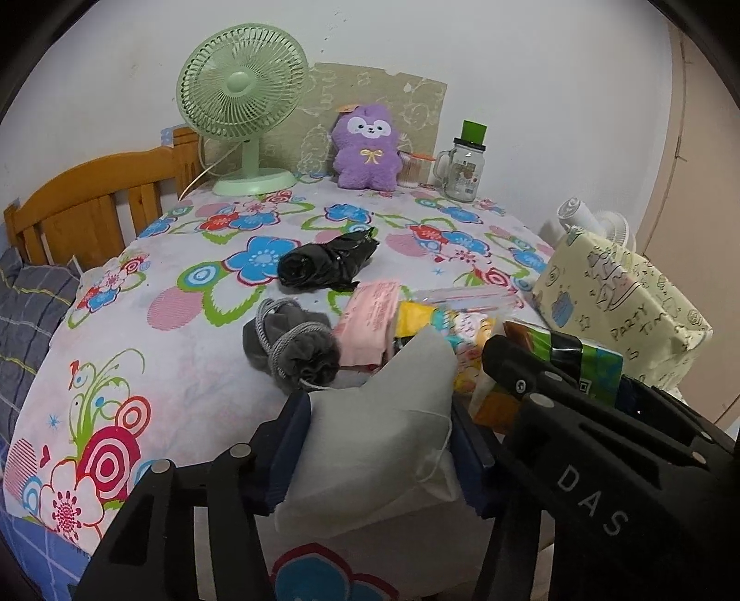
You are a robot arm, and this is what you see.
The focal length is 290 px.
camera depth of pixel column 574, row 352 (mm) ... 106
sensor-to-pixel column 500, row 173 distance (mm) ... 670
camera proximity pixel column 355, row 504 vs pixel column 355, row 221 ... pixel column 355, row 504
